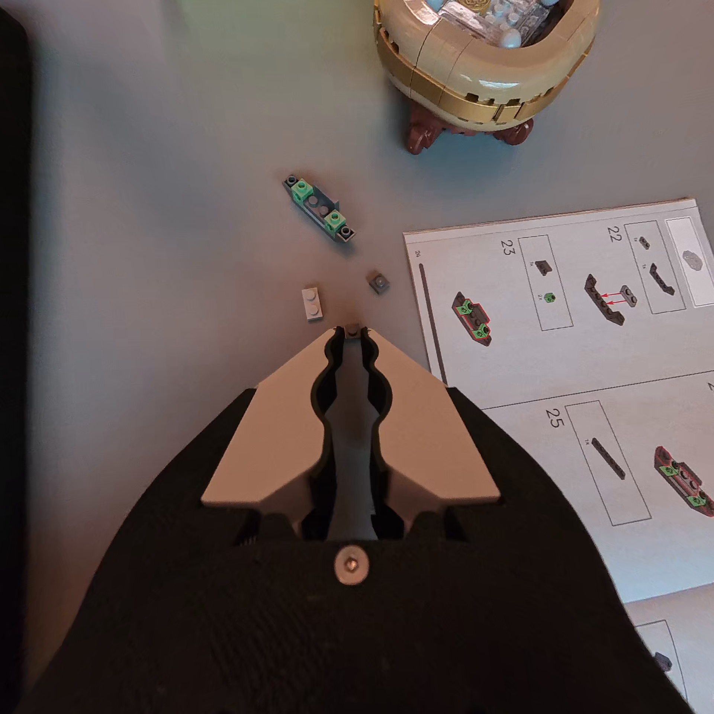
Find out if the dark single-stud plate @ 378,282 is farther than 0.07 meters from the camera
Yes.
What is the distance between the camera and the surface at 418,100? Round it.
0.14 meters.
depth from camera for the light grey plate @ 311,304
Round it.
0.15 meters.
Find the real distance, not the image one, between the surface at 154,467 and the surface at 232,466. Round it.
0.10 meters.
How far away from the viewer does the surface at 0,509 sit? Round it.
0.13 meters.
how far behind the surface at 232,466, depth-wise, is the surface at 154,467? Round it.
0.07 meters.
What distance separates the dark single-stud plate @ 378,282 from the surface at 0,509? Round it.
0.19 meters.
